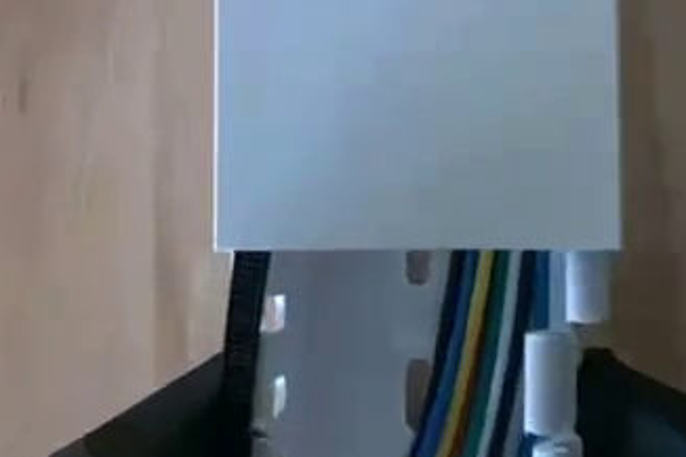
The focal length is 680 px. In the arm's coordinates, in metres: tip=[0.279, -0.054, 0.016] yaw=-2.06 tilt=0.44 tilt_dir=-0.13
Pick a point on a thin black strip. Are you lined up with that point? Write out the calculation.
Thin black strip: pixel (245, 380)
Where the gripper would land: (413, 370)
Error right in the image ≈ -0.020 m
Error up in the image ≈ 0.002 m
Image right, in the arm's axes = (cos(yaw), sin(yaw)) = (cos(-2.06), sin(-2.06)) = (-0.470, -0.883)
Image up, in the arm's axes = (-sin(yaw), cos(yaw)) = (0.883, -0.470)
Move = error right * image right + error up * image up = -0.020 * (-0.470, -0.883) + 0.002 * (0.883, -0.470) = (0.011, 0.017) m
Target = tip + move = (0.279, -0.054) + (0.011, 0.017) = (0.290, -0.037) m
Distance to move = sqrt(0.011^2 + 0.017^2) = 0.02025 m
Lined up (within 0.02 m)? 0.02025 >= 0.02, so no
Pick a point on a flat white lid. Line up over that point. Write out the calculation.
Flat white lid: pixel (415, 60)
Where the gripper would land: (413, 370)
Error right in the image ≈ 0.004 m
Error up in the image ≈ 0.043 m
Image right, in the arm's axes = (cos(yaw), sin(yaw)) = (cos(-2.06), sin(-2.06)) = (-0.470, -0.883)
Image up, in the arm's axes = (-sin(yaw), cos(yaw)) = (0.883, -0.470)
Move = error right * image right + error up * image up = 0.004 * (-0.470, -0.883) + 0.043 * (0.883, -0.470) = (0.036, -0.024) m
Target = tip + move = (0.279, -0.054) + (0.036, -0.024) = (0.315, -0.078) m
Distance to move = sqrt(0.036^2 + (-0.024)^2) = 0.043 m
Lined up to begin with (within 0.02 m)? 0.043 >= 0.02, so no
